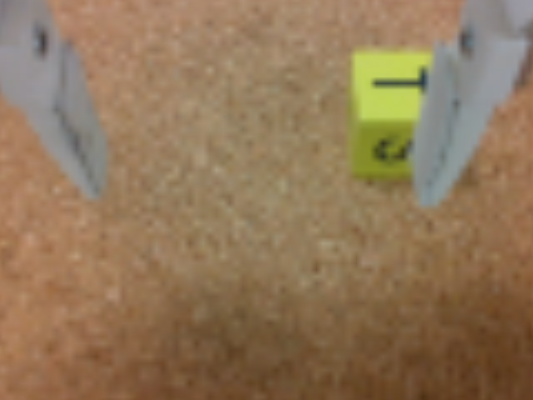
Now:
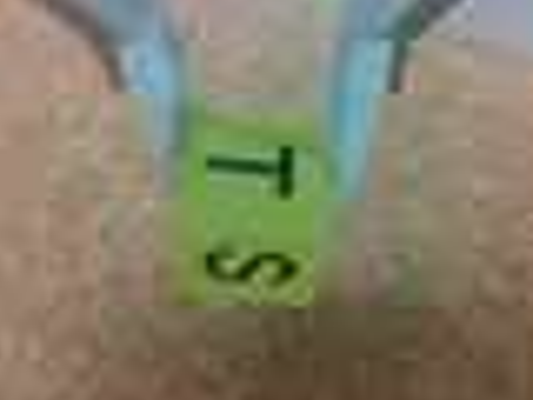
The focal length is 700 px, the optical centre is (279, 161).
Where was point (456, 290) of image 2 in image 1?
out of view
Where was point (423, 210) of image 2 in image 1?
out of view
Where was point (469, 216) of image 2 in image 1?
out of view
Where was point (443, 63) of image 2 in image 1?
out of view
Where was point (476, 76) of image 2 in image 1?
out of view
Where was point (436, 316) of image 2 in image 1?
out of view
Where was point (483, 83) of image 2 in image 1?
out of view
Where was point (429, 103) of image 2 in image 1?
out of view
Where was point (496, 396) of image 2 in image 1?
out of view
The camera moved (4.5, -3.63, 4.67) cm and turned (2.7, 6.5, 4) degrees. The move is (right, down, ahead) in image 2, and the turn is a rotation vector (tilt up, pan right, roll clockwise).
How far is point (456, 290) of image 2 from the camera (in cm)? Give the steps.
In image 1: out of view, so can't triangulate
Depth by eye ≈ 23.4 cm
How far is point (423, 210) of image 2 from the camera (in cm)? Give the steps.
In image 1: out of view, so can't triangulate
Depth by eye ≈ 25.3 cm
